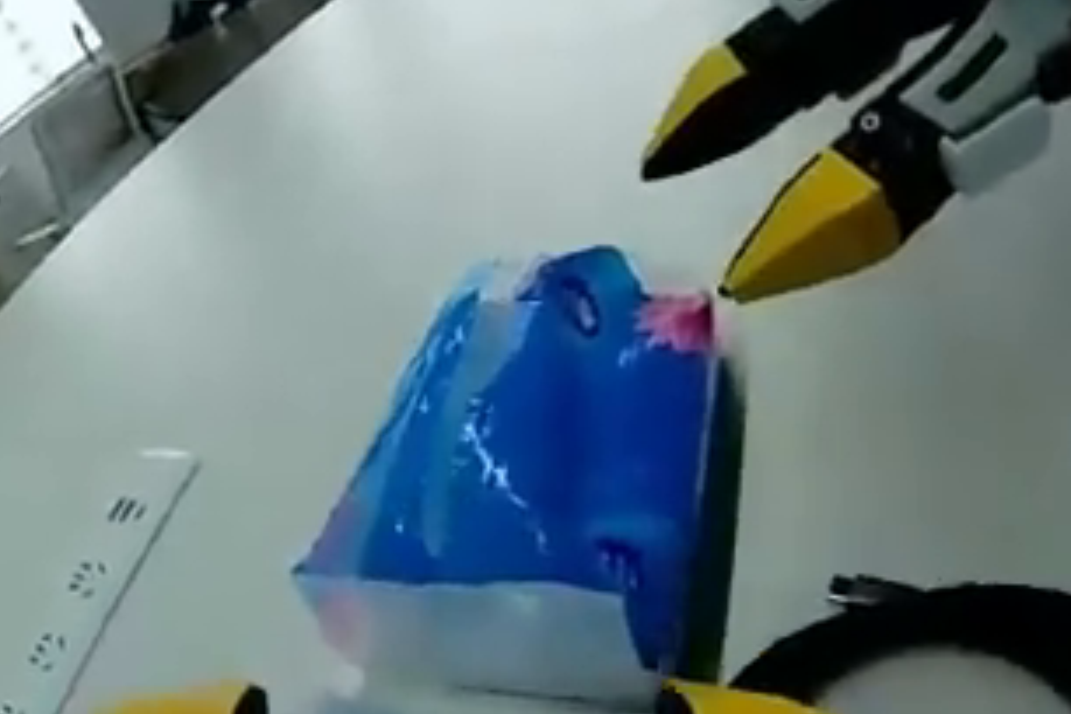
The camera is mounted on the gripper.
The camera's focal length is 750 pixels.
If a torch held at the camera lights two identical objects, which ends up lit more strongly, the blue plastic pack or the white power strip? The blue plastic pack.
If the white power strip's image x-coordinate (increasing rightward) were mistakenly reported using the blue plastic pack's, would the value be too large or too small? Too large.
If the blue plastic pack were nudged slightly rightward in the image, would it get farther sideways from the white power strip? Yes.
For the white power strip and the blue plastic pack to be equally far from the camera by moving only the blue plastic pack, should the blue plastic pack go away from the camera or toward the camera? Away from the camera.
